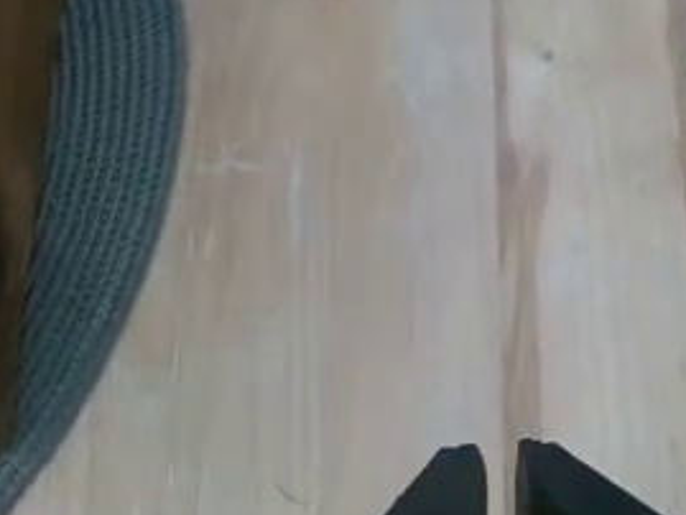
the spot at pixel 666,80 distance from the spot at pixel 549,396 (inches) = 3
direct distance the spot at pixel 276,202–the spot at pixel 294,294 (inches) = 1
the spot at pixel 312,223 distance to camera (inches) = 9
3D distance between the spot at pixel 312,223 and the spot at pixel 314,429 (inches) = 2
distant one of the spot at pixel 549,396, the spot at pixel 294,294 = spot at pixel 294,294
